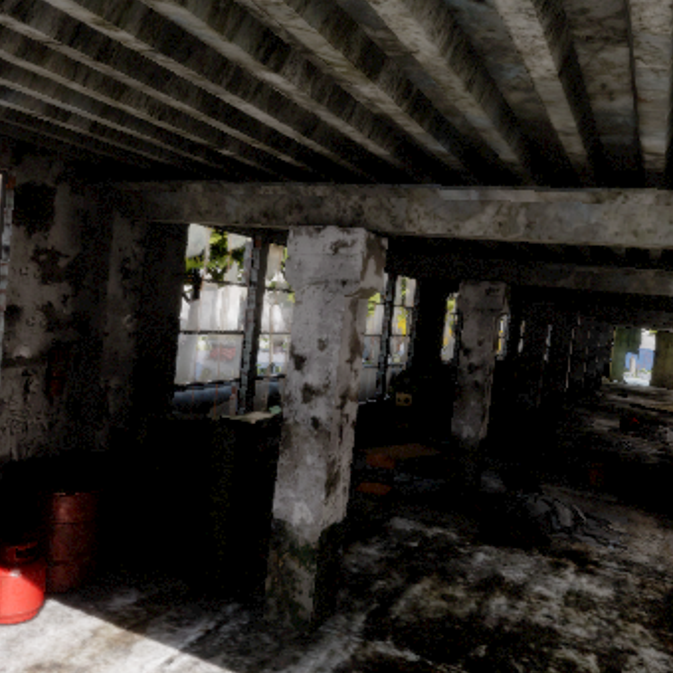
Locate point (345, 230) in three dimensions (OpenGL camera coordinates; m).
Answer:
(0.11, 1.00, -5.98)

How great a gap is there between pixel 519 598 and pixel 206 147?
611 centimetres

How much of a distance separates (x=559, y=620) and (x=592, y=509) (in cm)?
497

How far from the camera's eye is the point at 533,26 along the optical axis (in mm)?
2750

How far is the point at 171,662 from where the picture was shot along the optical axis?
18.1ft

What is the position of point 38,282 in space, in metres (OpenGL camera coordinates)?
(-3.12, 0.57, -6.89)

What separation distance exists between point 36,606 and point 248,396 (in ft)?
16.2

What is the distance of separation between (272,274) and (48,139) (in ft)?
53.7

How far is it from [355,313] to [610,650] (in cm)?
431

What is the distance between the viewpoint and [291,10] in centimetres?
291

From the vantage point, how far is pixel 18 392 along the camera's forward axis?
6.83 m

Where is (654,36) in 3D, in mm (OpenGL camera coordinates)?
(1392, 1307, -2690)

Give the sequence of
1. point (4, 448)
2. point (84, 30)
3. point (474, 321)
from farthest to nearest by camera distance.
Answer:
1. point (474, 321)
2. point (4, 448)
3. point (84, 30)

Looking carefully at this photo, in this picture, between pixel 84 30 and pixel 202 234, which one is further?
pixel 202 234

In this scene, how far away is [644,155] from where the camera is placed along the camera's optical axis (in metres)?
4.44

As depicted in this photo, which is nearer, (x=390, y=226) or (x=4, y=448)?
(x=390, y=226)

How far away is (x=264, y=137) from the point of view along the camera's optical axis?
5447 mm

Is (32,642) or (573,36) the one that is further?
(32,642)

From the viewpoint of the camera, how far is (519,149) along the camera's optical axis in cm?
484

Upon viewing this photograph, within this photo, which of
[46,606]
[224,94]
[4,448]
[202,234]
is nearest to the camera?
[224,94]

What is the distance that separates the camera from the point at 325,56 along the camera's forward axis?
3.39 metres

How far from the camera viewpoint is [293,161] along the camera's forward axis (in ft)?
19.7

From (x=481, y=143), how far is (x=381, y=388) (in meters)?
10.7
